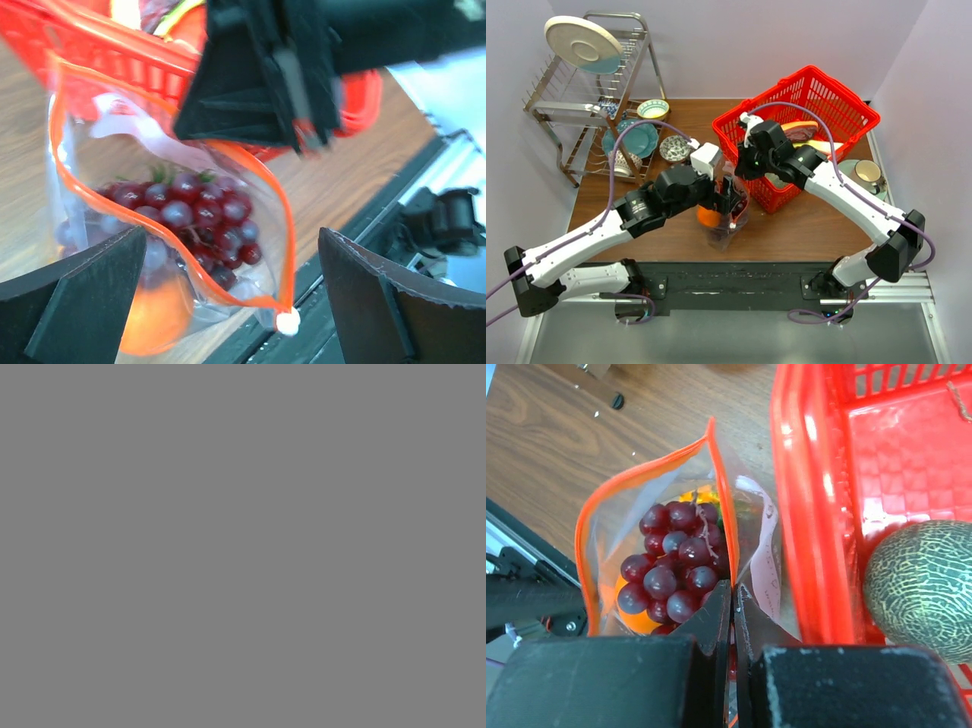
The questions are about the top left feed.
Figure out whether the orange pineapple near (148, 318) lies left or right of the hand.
Left.
